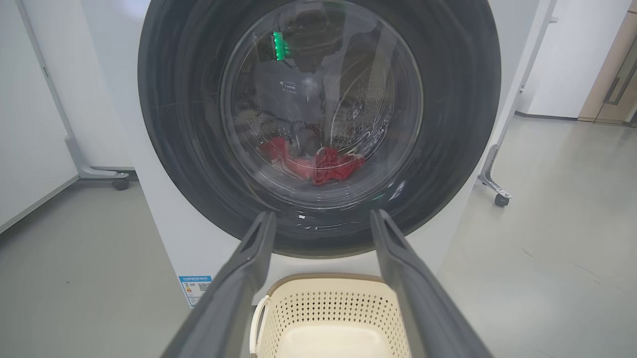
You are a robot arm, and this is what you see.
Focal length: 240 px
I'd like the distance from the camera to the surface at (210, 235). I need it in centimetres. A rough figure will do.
Roughly 48 centimetres.
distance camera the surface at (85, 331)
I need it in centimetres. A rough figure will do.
The surface at (85, 331) sits about 43 centimetres away.
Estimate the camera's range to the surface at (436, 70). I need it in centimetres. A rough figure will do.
Roughly 33 centimetres.
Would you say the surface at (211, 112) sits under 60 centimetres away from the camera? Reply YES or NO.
YES
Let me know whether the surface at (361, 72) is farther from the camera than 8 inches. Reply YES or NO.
YES
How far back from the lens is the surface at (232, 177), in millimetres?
Around 418 millimetres.
